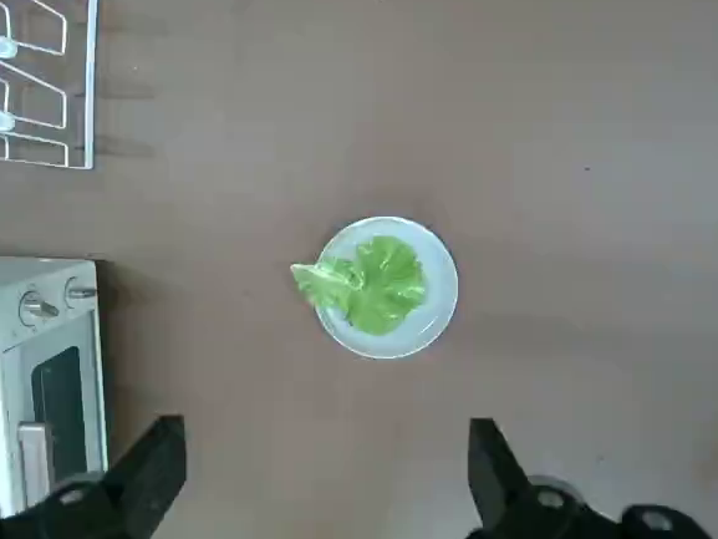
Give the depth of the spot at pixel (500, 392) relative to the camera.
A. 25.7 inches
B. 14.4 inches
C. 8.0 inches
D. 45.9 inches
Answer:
A
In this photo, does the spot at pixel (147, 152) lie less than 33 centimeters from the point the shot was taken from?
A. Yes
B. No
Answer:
B
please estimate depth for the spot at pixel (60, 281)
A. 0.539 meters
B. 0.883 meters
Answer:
A
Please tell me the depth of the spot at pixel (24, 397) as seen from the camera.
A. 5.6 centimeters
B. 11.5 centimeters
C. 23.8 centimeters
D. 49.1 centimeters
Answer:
D
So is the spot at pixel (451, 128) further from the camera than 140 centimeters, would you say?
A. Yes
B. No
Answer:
B
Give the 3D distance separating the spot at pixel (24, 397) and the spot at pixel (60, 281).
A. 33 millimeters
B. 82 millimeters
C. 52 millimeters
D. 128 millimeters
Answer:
D
